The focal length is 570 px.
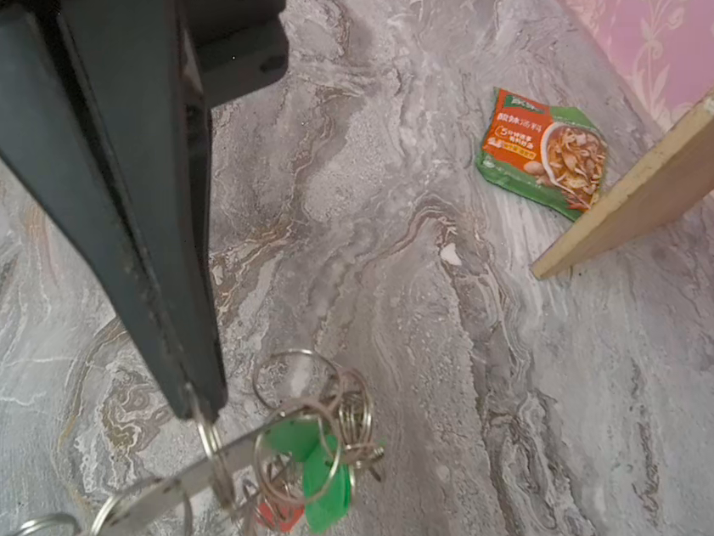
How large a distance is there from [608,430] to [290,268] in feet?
0.869

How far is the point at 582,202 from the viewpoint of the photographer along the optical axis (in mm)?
592

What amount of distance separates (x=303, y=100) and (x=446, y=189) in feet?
0.520

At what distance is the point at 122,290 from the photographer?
10.1 centimetres

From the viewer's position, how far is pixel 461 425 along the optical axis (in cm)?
44.2

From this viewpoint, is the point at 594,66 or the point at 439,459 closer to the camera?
the point at 439,459

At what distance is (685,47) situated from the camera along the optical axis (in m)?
0.715

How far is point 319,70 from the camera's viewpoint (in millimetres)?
593

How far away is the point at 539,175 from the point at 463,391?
0.783 feet

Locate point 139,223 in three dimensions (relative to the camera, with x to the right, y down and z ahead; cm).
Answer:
(-4.0, -0.8, 10.0)

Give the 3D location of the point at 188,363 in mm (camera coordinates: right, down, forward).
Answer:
(-33, 17, 106)

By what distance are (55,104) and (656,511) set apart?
487 millimetres

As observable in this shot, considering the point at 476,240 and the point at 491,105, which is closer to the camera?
the point at 476,240

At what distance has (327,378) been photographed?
0.423 metres

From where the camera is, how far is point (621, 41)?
78.0cm

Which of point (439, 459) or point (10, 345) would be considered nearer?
point (10, 345)

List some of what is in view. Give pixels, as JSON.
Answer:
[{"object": "green-tagged key", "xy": [323, 474]}, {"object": "red-orange-tagged key", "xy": [277, 519]}]

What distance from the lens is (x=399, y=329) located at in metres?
0.466
